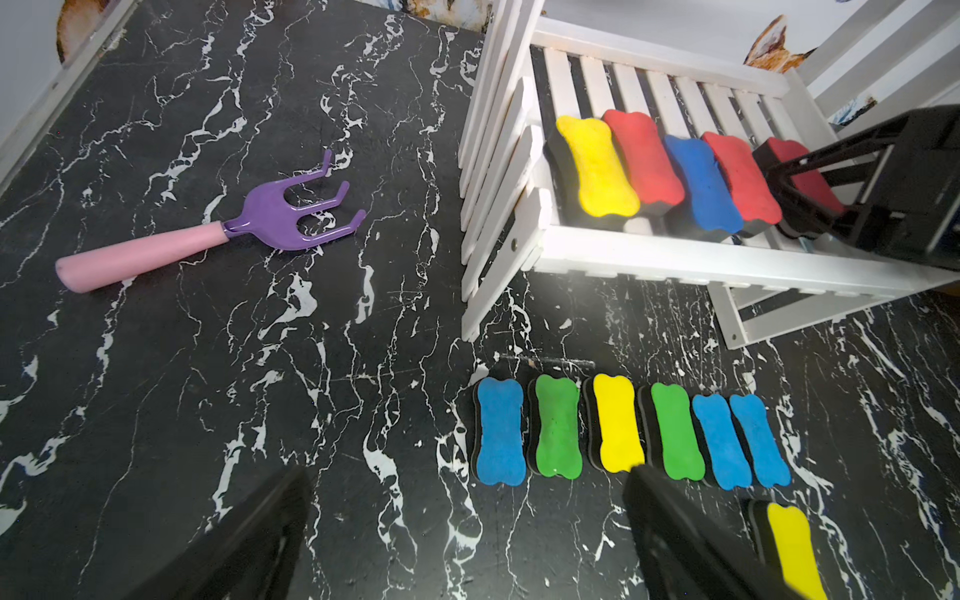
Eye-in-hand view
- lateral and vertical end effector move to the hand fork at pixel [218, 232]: Left: 204 mm / up: 6 mm.
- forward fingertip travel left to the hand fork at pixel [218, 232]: 202 mm.
